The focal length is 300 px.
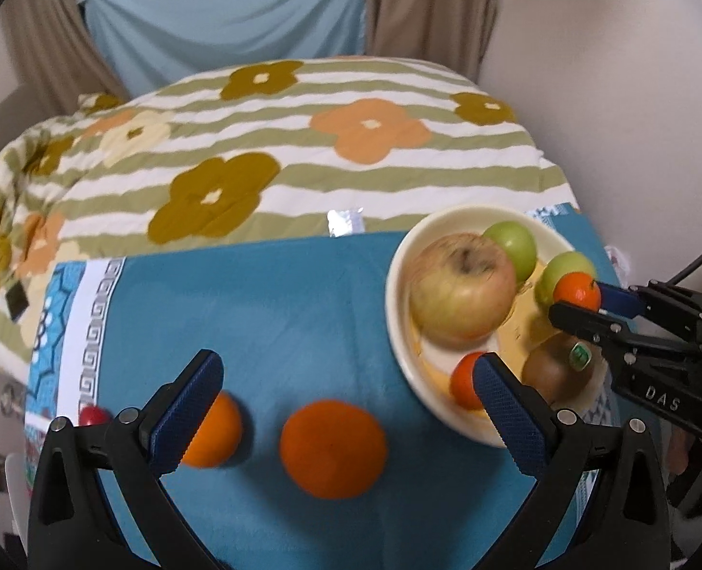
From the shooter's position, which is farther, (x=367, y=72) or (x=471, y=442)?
(x=367, y=72)

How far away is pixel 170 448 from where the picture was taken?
0.065m

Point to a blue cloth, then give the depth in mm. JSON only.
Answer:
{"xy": [280, 301], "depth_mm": 228}

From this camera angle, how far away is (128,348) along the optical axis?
19.7 cm

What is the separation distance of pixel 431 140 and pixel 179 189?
59.8cm

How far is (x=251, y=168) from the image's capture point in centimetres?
55.8

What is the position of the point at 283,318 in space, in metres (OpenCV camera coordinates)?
(-0.051, 0.026, 0.220)

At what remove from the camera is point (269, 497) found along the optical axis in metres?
0.154

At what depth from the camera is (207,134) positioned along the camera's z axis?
64.4 cm

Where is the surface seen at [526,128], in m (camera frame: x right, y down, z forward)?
(0.661, -0.575, 0.847)

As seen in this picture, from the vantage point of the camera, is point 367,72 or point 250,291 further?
point 367,72

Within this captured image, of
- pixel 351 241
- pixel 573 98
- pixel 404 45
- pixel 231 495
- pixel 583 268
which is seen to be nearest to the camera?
pixel 231 495

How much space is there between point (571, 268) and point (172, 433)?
26.2 cm

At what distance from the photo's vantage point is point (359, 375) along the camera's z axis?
200 mm

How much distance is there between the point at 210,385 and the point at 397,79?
38.95 inches

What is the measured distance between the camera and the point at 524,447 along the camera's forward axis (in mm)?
68

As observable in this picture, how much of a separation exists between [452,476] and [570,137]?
0.994m

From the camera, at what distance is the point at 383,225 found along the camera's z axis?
1.687ft
